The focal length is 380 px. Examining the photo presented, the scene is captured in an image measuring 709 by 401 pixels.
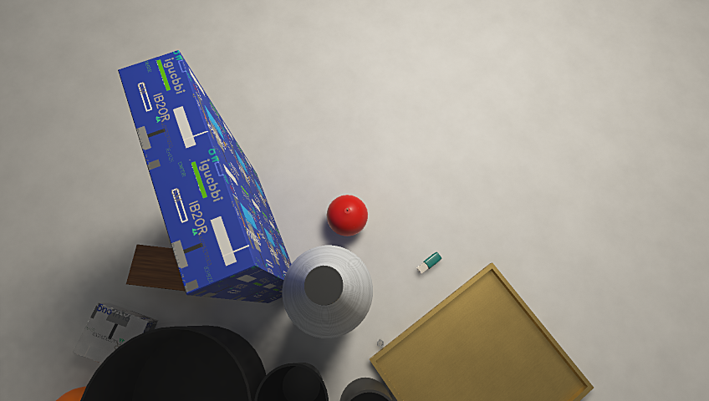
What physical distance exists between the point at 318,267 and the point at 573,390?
1.622 ft

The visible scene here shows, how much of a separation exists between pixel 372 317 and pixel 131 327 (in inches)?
13.70

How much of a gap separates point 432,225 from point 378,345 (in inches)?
8.13

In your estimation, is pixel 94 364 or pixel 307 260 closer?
pixel 307 260

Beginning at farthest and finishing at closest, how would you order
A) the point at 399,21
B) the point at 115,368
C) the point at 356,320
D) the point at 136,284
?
1. the point at 399,21
2. the point at 136,284
3. the point at 115,368
4. the point at 356,320

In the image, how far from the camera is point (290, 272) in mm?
363

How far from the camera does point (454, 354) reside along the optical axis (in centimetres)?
57.2

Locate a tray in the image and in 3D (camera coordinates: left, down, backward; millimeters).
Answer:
(480, 351), at (-189, 227, -574)

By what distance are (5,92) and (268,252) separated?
25.59 inches

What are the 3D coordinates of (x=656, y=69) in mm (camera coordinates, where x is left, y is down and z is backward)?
(-575, -249, -726)

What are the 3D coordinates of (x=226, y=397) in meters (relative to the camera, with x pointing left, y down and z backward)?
(0.183, 0.282, -0.546)

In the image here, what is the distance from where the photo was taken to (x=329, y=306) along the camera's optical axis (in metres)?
0.314

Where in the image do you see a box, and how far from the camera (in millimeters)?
(110, 331), 542 millimeters

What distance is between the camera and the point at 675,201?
653 millimetres

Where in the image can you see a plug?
[429, 262]

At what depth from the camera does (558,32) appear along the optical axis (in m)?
0.743

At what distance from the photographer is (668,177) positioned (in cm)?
66.5

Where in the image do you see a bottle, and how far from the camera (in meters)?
(327, 291), 0.293 meters

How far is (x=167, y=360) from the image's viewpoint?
21.95 inches

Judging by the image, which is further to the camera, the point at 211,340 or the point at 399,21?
the point at 399,21

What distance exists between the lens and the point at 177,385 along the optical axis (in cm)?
54.9
